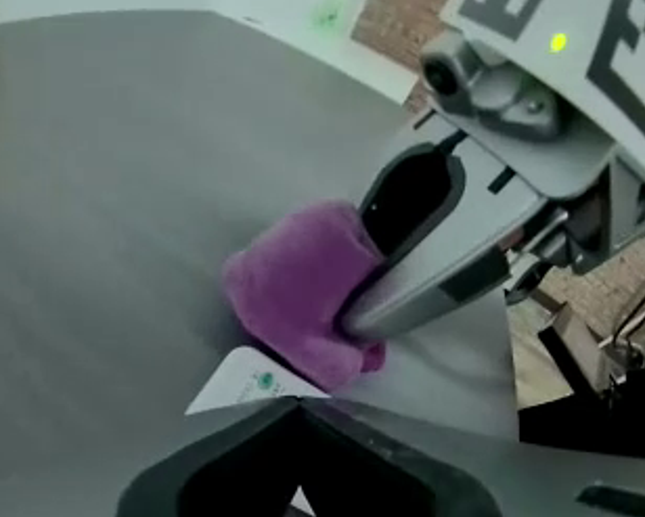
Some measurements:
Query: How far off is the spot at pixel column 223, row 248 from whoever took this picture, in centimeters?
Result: The spot at pixel column 223, row 248 sits about 19.5 cm away.
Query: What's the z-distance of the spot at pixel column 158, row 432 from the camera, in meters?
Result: 0.114 m or so.
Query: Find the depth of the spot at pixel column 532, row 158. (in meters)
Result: I'd say 0.116 m.
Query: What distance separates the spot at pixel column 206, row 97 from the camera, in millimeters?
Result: Close to 328 mm.
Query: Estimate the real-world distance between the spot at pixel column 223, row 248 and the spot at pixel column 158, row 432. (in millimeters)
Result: Straight line: 115 mm.
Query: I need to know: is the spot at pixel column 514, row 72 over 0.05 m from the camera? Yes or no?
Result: Yes.
